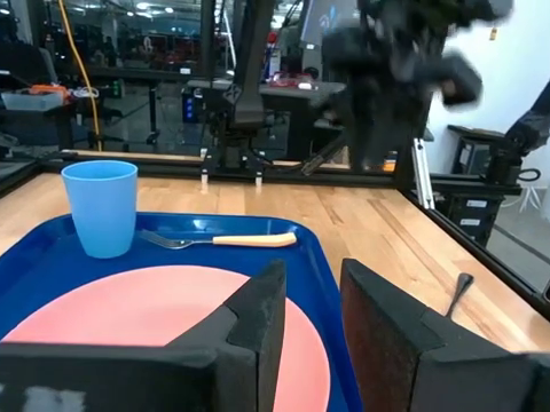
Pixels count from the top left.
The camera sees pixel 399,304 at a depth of 7.4 cm.
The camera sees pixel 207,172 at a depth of 74.3 cm.
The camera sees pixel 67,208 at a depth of 57.1 cm.
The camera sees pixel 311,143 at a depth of 125.8 cm.
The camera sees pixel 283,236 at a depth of 50.8 cm.
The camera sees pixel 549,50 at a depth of 305.3 cm.
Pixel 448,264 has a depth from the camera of 50.7 cm.
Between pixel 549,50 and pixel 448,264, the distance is 354.4 cm.
